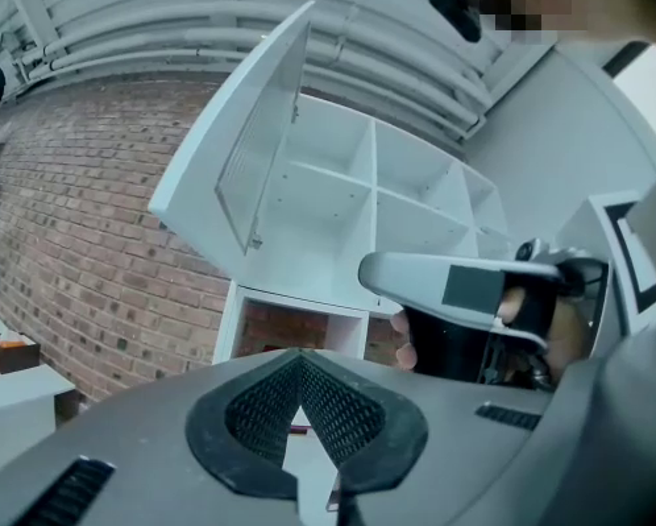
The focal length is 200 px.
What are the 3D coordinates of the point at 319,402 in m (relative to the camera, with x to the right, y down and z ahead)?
(-0.002, 0.072, 0.091)

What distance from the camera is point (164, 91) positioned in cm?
67.9

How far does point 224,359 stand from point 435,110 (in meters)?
1.667

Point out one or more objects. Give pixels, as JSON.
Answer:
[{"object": "door", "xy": [253, 145]}]

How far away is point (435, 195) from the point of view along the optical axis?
2.697 feet

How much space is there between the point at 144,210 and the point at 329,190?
71.3 cm

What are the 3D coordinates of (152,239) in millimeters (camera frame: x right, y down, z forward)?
(-637, -84, 553)

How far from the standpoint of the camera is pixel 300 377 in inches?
4.02

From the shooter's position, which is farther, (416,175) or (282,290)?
(416,175)

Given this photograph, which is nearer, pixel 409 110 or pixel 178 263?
pixel 178 263

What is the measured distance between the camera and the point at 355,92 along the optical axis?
1.039 m

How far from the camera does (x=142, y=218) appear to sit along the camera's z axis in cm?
55.1

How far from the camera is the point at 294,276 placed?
25.18 inches

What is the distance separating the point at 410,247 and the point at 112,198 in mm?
1275

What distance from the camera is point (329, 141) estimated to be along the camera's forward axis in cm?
70.5

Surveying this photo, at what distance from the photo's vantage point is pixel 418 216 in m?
0.615

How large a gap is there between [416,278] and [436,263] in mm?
12

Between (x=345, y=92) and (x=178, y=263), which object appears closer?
(x=178, y=263)
